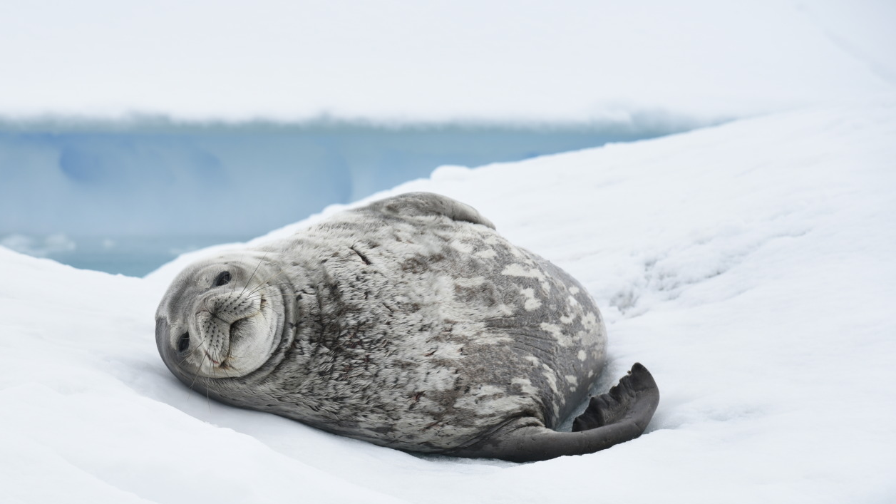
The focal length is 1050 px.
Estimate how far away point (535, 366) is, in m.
3.709
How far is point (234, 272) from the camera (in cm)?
357.1
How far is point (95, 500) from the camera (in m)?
2.245
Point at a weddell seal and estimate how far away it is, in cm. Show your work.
Position in the image: (403, 336)
Edges: (163, 299), (652, 381)
Size in pixels = sqrt((652 - 163)^2 + (381 - 299)^2) = 496 px
Physical size ≈ 170.0 cm
Depth = focal length * physical size / size in pixels = 1050 * 170.0 / 496 = 359.9 cm
